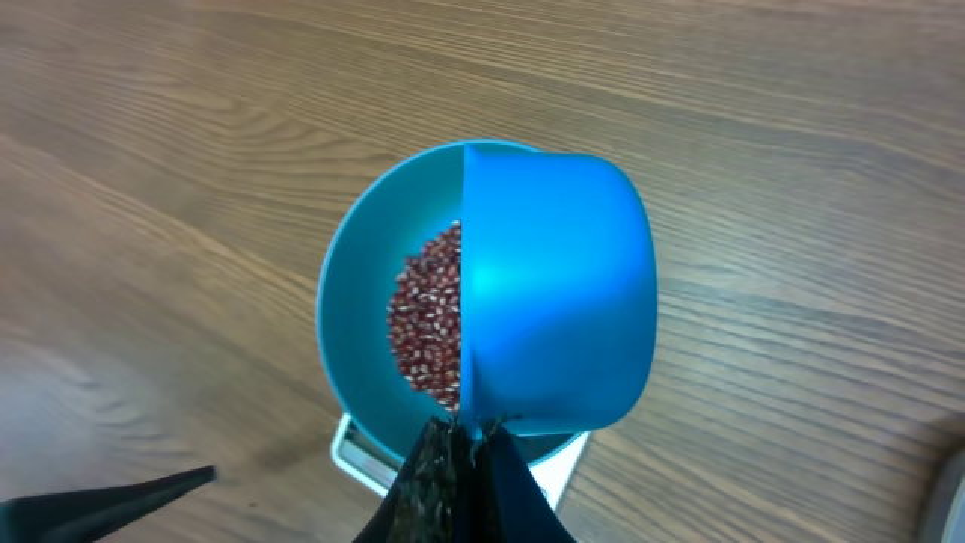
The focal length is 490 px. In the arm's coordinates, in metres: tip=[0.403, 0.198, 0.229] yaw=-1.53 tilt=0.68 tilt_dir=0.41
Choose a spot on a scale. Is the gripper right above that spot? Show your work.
Scale: at (364, 460)
Where the gripper would land: (581, 392)
Offset right in the picture: about -0.146 m
Offset up in the picture: about -0.047 m
Picture right, in the arm's axes = (cos(yaw), sin(yaw)) = (cos(-1.53), sin(-1.53)) = (0.041, -0.999)
Picture up, in the arm's axes = (-sin(yaw), cos(yaw)) = (0.999, 0.041)
Move = offset right * picture right + offset up * picture up = -0.146 * (0.041, -0.999) + (-0.047) * (0.999, 0.041) = (-0.053, 0.144) m
Goal = tip + move = (0.403, 0.198) + (-0.053, 0.144) = (0.350, 0.342) m
Length of the move = sqrt((-0.053)^2 + 0.144^2) = 0.153 m
Lined up (within 0.02 m)? 0.153 >= 0.02, so no
